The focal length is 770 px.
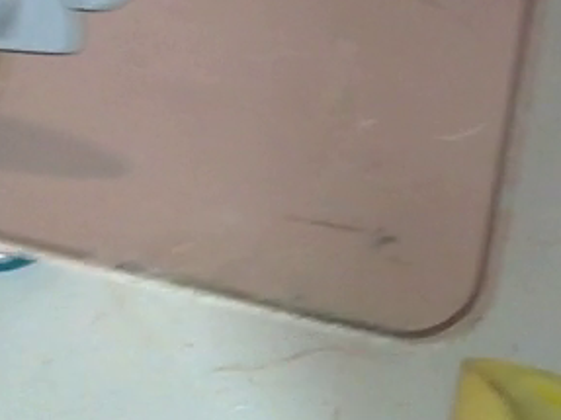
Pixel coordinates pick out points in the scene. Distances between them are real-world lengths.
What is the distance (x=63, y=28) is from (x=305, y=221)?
0.066 m

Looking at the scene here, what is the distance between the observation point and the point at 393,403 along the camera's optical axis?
232mm

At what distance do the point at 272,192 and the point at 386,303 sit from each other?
3.0 centimetres

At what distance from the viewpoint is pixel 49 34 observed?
0.518ft

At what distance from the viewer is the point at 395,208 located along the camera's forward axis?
0.490ft

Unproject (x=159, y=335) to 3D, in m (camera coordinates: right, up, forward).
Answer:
(-0.038, -0.038, 0.240)

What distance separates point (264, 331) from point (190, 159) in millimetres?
95

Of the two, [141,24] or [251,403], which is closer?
[141,24]

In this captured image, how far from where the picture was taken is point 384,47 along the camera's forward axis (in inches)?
5.92

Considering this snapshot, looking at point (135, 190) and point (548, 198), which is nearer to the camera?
point (135, 190)

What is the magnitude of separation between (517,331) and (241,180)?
0.113 meters

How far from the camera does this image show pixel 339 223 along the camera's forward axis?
0.493ft

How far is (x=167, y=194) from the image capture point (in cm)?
15.4

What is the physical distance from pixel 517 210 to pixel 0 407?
169mm

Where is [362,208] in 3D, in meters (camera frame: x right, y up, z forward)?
(0.015, 0.001, 0.150)

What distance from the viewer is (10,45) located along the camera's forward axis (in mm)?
159

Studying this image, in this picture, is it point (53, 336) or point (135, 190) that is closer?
point (135, 190)

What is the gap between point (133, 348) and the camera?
0.240 metres

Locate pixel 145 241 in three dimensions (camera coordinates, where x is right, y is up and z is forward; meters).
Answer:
(-0.027, -0.006, 0.154)

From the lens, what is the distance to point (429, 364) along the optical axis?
23.2cm
